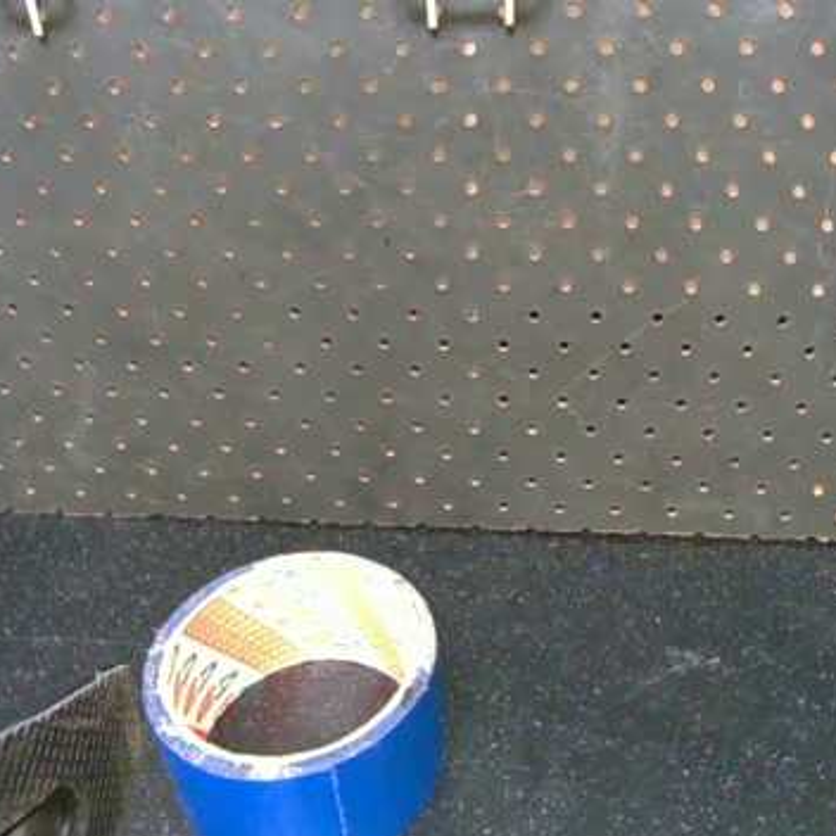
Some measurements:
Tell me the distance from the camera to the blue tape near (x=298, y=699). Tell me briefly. 11.2 in, roughly.
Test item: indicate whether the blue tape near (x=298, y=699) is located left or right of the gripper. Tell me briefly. Left, I think.
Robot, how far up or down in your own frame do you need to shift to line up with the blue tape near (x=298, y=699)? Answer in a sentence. Go 5.8 in down.
